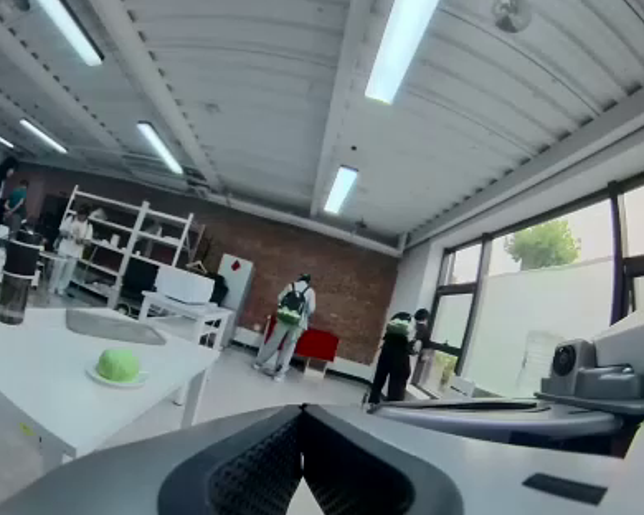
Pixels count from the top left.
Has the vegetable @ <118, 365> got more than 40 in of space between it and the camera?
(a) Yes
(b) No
b
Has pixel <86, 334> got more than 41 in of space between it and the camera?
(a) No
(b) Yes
a
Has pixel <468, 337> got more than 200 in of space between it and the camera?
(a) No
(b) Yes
a
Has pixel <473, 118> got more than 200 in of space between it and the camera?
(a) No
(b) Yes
a
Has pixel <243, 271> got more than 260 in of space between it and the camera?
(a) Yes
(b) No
b
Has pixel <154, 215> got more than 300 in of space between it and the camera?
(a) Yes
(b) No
b
